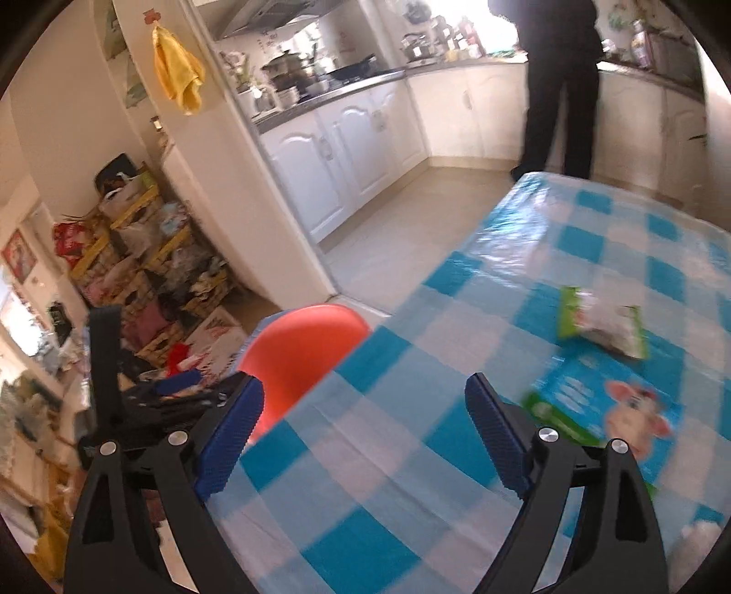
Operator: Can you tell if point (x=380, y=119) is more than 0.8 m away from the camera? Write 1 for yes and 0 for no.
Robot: 1
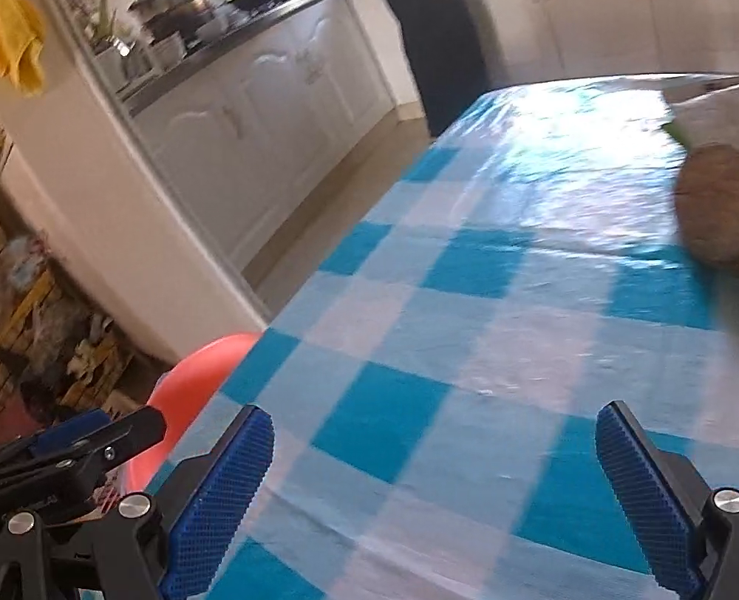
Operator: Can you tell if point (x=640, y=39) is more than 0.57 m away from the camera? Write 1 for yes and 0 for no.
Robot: 1
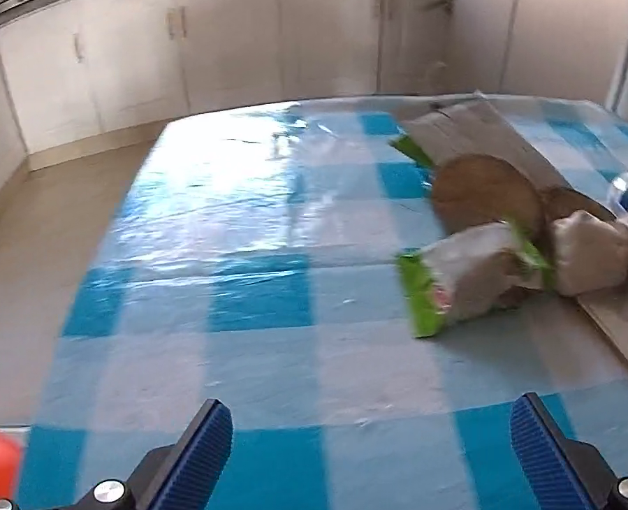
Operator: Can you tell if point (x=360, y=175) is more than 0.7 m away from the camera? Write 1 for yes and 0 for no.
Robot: 0
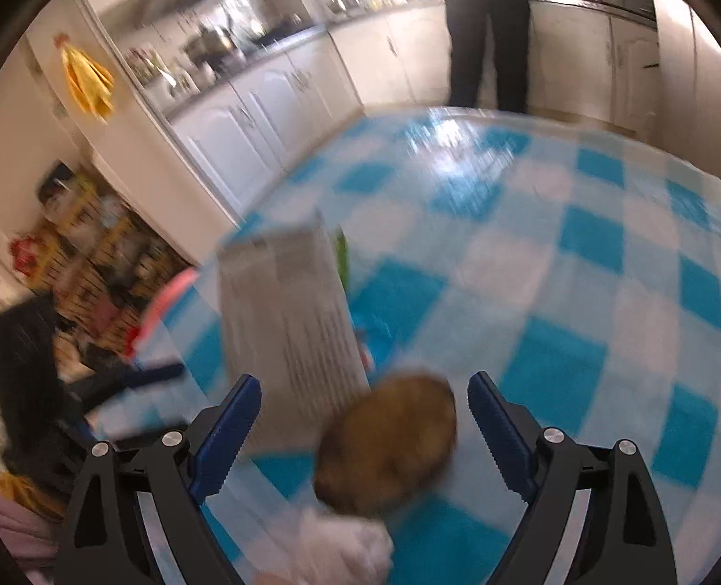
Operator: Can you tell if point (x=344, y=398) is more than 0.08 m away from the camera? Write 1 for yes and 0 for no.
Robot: 1
